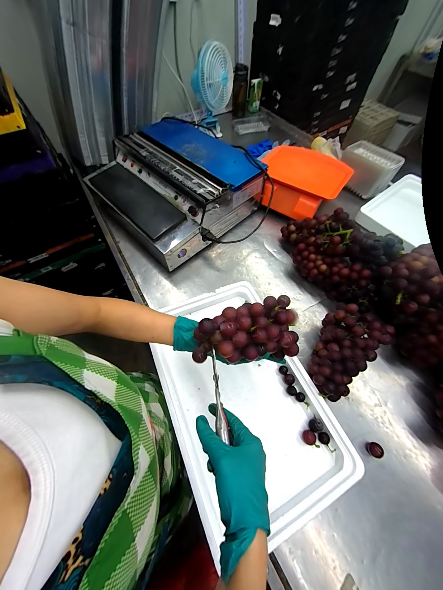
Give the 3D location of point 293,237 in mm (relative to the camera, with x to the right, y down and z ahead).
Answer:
(244, -194, 695)

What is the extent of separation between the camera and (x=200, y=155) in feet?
2.30

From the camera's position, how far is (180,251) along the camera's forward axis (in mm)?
626

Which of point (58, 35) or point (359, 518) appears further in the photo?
point (58, 35)

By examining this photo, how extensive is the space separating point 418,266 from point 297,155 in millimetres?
563

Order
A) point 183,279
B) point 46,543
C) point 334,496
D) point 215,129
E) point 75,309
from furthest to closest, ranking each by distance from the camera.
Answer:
point 215,129, point 183,279, point 334,496, point 75,309, point 46,543

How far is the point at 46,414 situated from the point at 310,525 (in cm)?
54.2

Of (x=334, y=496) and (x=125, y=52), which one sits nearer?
(x=334, y=496)

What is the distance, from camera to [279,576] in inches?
14.00

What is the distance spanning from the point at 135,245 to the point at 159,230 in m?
0.19

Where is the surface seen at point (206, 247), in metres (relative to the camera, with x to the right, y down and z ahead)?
(-0.052, -0.169, 0.728)

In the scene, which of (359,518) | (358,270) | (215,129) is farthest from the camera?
(215,129)

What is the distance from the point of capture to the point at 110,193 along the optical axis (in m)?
0.71

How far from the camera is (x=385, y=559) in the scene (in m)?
0.38

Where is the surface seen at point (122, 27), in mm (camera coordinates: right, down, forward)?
(-326, -879, 670)

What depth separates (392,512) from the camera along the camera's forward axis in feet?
1.33

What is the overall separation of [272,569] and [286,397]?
272 mm

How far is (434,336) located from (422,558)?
416mm

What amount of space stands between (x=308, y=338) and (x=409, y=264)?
29.0cm

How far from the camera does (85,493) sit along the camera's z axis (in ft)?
0.46

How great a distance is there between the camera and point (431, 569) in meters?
0.37

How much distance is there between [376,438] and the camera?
46.1 centimetres

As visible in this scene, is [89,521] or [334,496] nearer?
[89,521]
